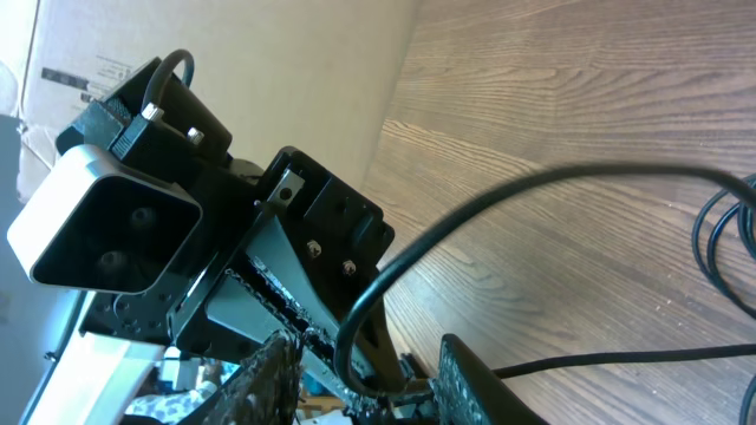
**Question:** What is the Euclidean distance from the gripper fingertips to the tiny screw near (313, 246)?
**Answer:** It's 7.4 centimetres.

